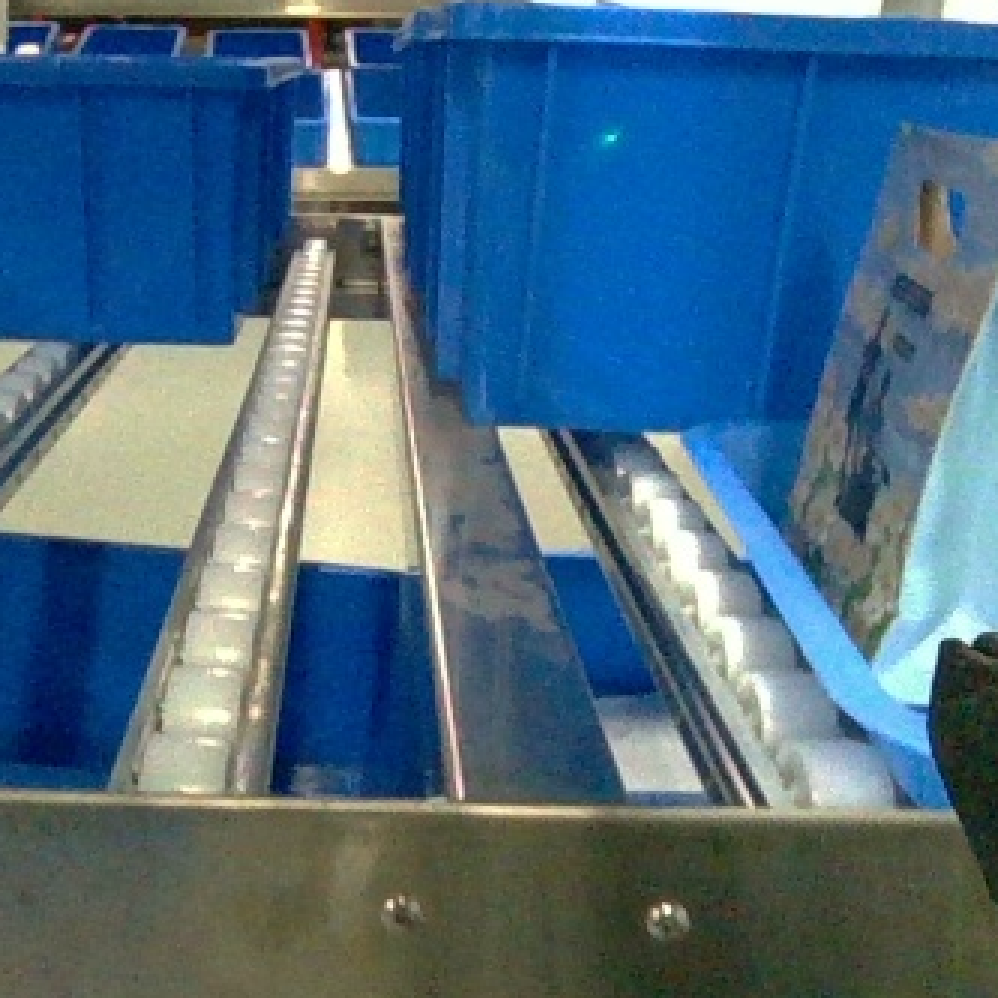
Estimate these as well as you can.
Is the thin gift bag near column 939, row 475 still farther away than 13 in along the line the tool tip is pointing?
nope

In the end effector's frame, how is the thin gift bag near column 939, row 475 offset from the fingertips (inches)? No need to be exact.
right 6 in / down 4 in / forward 8 in

